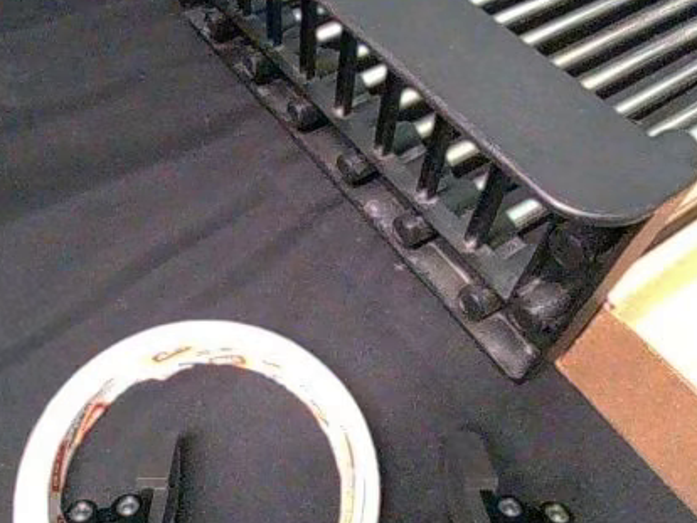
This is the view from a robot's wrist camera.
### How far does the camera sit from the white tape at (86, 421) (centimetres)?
Somewhere near 18.1 centimetres.

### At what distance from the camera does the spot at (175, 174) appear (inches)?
Roughly 9.4 inches.

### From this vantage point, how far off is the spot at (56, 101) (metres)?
About 0.256 metres.

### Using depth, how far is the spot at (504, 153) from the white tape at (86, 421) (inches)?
Roughly 5.2 inches.

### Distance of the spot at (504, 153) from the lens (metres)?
It's about 0.132 metres away.

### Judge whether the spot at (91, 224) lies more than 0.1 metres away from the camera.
yes

